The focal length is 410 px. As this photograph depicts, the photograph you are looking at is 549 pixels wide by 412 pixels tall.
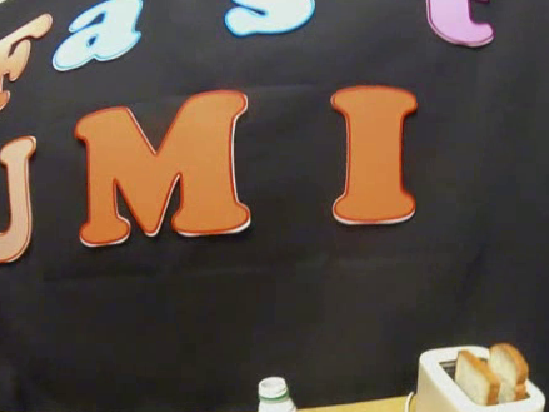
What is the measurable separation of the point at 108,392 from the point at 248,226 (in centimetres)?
55.5

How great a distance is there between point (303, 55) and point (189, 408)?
34.39 inches

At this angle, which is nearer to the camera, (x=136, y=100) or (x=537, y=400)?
(x=537, y=400)

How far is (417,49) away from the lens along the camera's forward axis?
2.438ft

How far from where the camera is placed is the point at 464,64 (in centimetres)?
73.5

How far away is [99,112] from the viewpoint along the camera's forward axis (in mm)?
784

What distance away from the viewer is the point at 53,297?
31.69 inches

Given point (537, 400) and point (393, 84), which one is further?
point (393, 84)

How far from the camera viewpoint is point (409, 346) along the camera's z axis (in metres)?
0.747

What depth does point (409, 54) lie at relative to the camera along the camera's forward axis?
2.441ft

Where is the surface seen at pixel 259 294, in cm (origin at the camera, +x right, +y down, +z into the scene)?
(-3.2, 19.3, 76.8)

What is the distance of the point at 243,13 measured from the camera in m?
0.769

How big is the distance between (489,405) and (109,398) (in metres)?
0.829

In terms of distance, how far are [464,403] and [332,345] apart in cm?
40.8

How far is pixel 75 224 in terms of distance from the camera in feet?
2.605

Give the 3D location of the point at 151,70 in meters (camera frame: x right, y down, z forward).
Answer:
(-0.271, -0.332, 0.779)

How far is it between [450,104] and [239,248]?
0.526m

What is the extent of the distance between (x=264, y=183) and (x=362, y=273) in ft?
0.895

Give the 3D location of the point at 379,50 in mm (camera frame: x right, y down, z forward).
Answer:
(184, -369, 749)

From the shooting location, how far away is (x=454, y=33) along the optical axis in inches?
28.98

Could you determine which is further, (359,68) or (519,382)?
(359,68)
